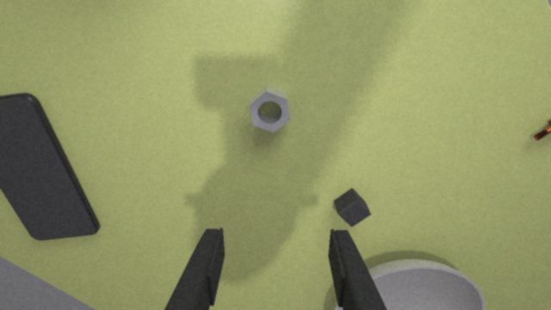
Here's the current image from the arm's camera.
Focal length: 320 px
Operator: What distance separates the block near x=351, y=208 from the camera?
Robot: 12.0 in.
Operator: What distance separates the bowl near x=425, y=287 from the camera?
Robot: 15.2 in.
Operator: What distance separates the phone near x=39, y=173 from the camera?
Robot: 11.9 in.
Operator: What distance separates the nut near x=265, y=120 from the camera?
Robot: 10.9 in.
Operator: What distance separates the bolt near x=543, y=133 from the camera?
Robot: 11.3 in.
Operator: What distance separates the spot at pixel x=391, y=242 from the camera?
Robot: 14.0 in.
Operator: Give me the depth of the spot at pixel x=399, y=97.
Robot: 11.0 in.
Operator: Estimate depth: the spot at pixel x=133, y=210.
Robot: 13.1 in.
